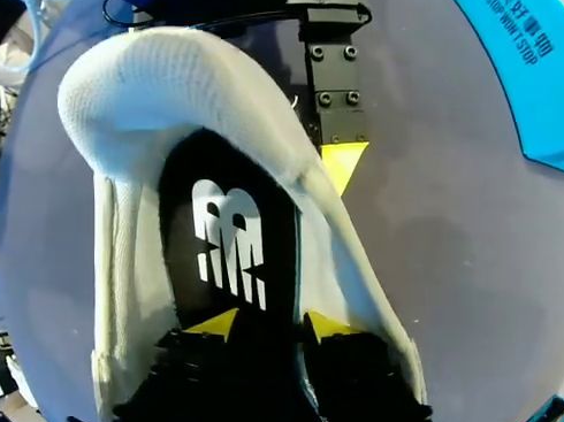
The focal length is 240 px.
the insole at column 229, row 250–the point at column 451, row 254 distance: 14.5 centimetres
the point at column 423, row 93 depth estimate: 14.7 centimetres
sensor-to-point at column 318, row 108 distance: 9.0 centimetres
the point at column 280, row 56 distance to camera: 15.1 centimetres
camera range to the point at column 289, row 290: 10.6 centimetres
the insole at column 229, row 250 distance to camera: 10.7 centimetres
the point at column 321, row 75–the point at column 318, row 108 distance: 1.5 centimetres
